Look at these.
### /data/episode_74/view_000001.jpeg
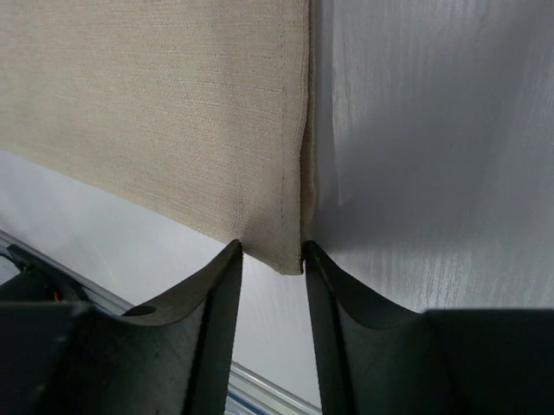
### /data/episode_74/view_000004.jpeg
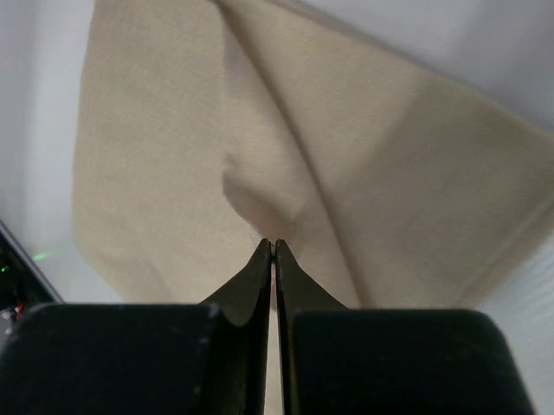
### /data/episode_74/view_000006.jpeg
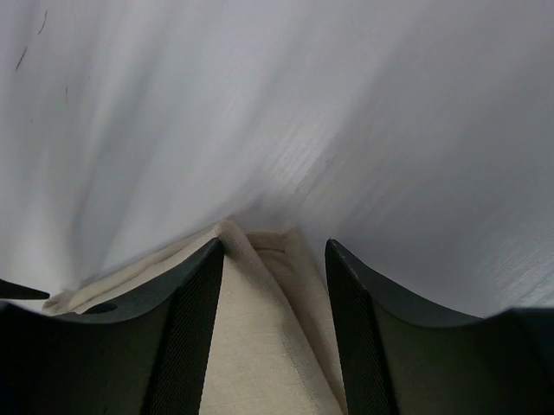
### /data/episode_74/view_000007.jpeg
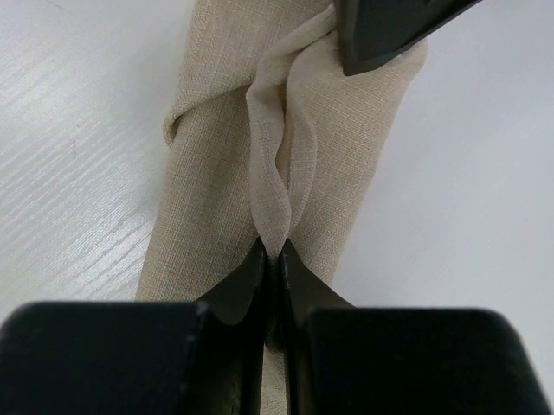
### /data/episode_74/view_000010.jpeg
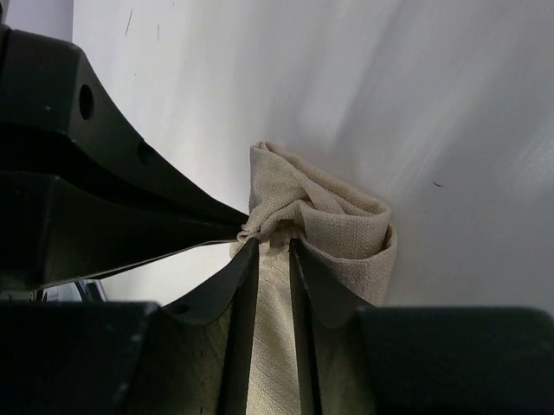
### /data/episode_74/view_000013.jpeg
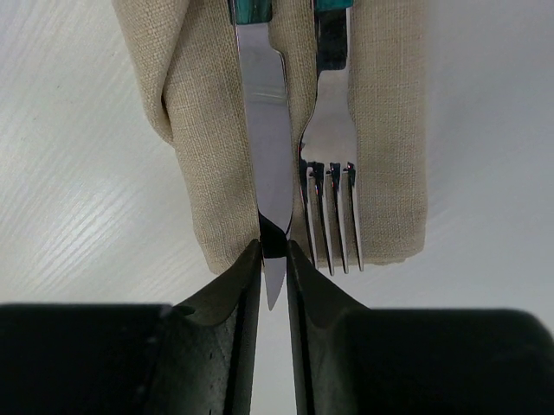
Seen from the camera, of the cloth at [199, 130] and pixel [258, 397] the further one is pixel [258, 397].
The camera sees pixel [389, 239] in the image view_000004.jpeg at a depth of 6.1 inches.
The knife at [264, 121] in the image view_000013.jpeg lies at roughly 4.7 inches from the camera.
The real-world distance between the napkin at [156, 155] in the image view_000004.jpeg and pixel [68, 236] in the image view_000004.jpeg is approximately 7.1 inches.
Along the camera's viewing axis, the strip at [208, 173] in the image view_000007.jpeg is 5.2 inches out.
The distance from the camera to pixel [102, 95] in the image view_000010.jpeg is 3.3 inches.
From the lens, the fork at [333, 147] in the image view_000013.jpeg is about 5.3 inches away.
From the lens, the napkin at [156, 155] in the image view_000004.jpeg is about 8.4 inches away.
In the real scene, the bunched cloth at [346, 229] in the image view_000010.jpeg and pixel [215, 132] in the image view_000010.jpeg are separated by 4.8 inches, point to point.
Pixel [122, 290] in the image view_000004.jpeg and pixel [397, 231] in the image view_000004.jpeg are 9.3 inches apart.
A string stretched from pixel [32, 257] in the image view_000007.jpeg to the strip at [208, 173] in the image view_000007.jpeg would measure 3.0 inches.
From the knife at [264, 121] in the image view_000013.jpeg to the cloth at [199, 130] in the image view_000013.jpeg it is 1.0 inches.
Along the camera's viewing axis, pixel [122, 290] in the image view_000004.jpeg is 11.2 inches out.
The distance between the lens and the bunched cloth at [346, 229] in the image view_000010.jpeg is 4.7 inches.
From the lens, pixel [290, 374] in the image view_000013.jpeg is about 9.2 inches away.
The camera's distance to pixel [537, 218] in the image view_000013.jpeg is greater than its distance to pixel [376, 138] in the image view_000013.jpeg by 0.9 inches.
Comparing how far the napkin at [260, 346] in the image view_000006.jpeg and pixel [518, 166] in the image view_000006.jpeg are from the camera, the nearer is pixel [518, 166] in the image view_000006.jpeg.
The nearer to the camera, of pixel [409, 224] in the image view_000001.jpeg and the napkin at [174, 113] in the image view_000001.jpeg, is pixel [409, 224] in the image view_000001.jpeg.
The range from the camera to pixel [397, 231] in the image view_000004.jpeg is 6.0 inches.
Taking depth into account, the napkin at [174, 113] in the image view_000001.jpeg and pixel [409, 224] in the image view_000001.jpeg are 4.2 inches apart.
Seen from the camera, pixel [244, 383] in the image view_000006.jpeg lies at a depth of 7.1 inches.
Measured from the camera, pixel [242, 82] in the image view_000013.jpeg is 4.5 inches away.
